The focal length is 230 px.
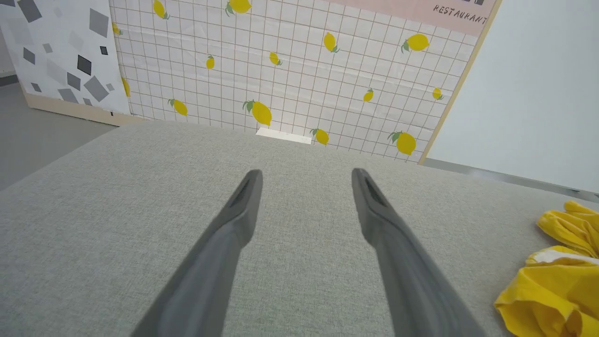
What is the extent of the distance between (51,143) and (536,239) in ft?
4.564

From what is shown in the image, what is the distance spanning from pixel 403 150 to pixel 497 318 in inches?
31.12

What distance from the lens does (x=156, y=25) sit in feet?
2.543

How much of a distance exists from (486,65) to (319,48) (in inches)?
26.85

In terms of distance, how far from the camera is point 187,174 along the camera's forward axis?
0.921ft

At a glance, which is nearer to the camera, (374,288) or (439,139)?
(374,288)

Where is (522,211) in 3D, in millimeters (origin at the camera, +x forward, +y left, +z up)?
(329, -338, -77)

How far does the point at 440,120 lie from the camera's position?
2.739 feet

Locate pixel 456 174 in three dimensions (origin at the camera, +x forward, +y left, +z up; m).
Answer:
(0.415, -0.291, -0.026)

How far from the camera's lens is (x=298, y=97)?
33.64 inches

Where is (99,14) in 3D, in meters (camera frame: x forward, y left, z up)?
(0.768, 0.695, 0.511)

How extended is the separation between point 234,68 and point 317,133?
39.1 centimetres

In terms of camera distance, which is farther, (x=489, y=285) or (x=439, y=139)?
(x=439, y=139)

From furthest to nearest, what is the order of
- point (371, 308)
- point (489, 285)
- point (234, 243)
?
1. point (489, 285)
2. point (371, 308)
3. point (234, 243)

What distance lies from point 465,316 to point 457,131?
1.200m

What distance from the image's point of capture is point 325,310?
6.73 inches

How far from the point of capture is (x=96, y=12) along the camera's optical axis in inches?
30.18

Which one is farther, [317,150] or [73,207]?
[317,150]

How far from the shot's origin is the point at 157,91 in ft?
2.960

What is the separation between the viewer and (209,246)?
0.221ft

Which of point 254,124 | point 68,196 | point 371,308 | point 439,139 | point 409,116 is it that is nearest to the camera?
point 371,308

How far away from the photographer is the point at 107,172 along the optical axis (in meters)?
0.268

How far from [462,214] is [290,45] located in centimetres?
69.9
